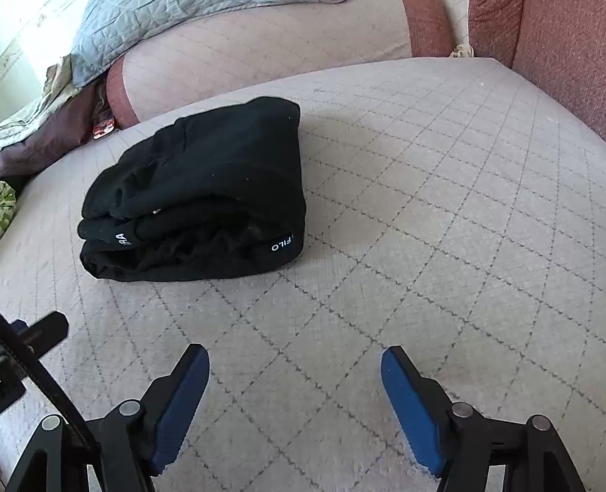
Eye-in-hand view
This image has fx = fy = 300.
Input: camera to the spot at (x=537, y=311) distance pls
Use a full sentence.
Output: The estimated depth of the spot at (x=537, y=311) from the camera is 11.6 cm.
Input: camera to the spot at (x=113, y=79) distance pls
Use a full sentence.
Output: The estimated depth of the spot at (x=113, y=79) from the camera is 53.5 cm.
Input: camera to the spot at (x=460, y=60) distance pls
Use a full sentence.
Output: The estimated depth of the spot at (x=460, y=60) from the camera is 42.8 cm.
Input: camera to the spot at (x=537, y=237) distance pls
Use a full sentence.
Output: The estimated depth of the spot at (x=537, y=237) from the camera is 14.8 cm.
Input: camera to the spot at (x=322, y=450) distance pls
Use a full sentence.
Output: The estimated depth of the spot at (x=322, y=450) from the camera is 10.5 cm.
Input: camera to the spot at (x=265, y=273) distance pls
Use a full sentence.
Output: The estimated depth of the spot at (x=265, y=273) from the camera is 18.5 cm.
